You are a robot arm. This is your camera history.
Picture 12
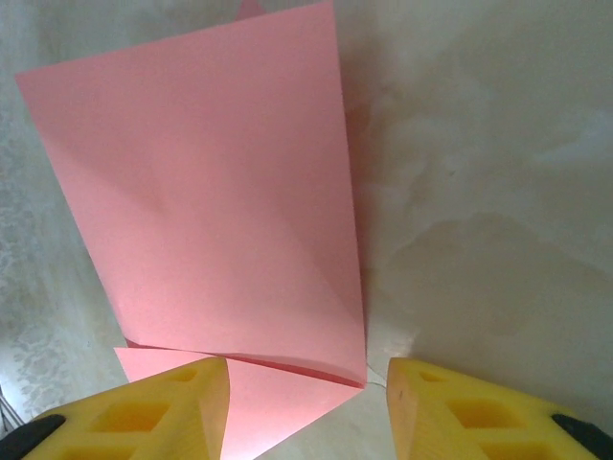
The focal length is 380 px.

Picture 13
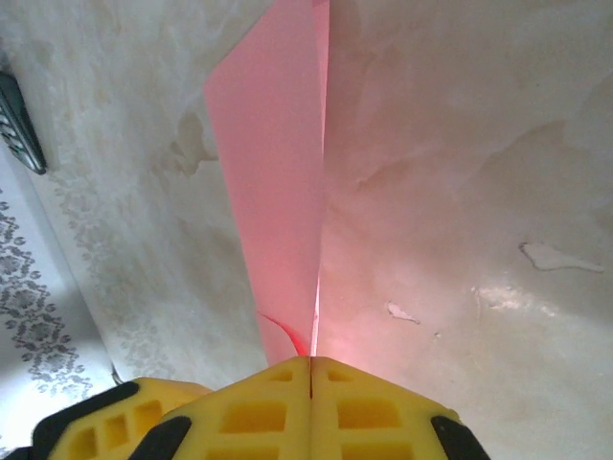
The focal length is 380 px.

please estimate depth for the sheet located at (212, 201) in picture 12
11.1 cm

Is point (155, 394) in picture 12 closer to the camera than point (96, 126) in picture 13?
yes

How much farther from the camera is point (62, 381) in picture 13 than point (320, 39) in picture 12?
53.9 cm

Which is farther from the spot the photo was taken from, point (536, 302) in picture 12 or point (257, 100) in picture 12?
point (257, 100) in picture 12

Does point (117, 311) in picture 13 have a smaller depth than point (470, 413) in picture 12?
no

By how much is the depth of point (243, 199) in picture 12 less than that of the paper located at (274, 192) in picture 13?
4.7 cm

